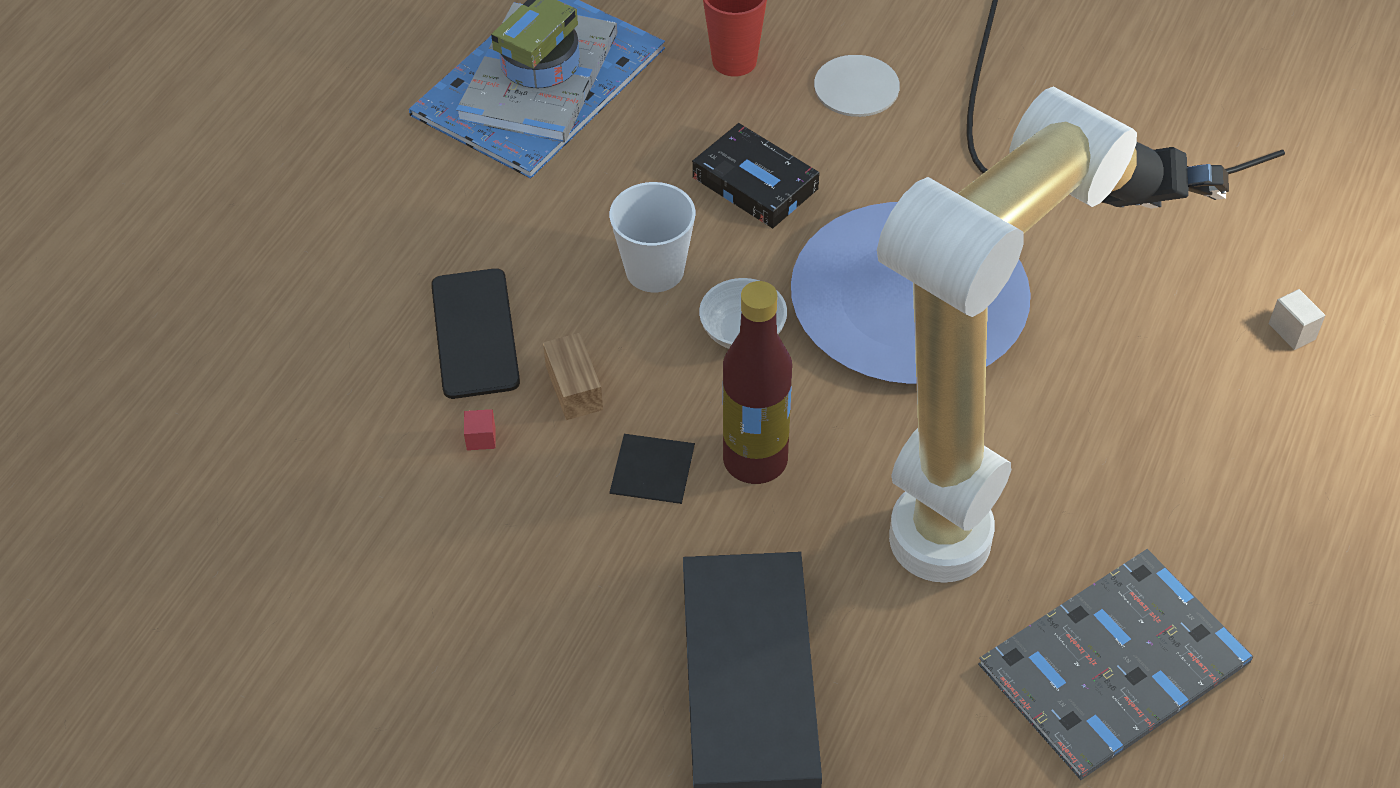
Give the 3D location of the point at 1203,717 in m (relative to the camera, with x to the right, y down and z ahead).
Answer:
(0.419, 0.269, 1.558)

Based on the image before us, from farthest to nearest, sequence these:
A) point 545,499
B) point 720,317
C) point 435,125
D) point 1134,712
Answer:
point 435,125 → point 720,317 → point 545,499 → point 1134,712

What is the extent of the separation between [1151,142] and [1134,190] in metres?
0.42

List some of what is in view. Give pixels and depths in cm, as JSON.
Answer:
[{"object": "phone", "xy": [474, 333], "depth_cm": 180.6}]

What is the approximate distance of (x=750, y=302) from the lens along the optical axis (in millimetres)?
1535

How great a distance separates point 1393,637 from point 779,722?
538mm

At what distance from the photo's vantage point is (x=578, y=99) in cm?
197.4

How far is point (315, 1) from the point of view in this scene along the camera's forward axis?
2.11m

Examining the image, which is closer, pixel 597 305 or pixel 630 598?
pixel 630 598

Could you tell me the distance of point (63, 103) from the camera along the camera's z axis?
6.614ft

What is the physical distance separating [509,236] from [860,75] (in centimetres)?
43.1

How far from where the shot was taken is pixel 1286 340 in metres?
1.80

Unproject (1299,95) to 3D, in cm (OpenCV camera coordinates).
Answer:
(64.2, -32.0, 200.4)

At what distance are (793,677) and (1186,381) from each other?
507 mm

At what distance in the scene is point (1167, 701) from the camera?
1.55 meters

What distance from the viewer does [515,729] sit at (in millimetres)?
1558

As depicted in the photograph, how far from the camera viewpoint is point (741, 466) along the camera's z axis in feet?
5.54

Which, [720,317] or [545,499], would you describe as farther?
[720,317]
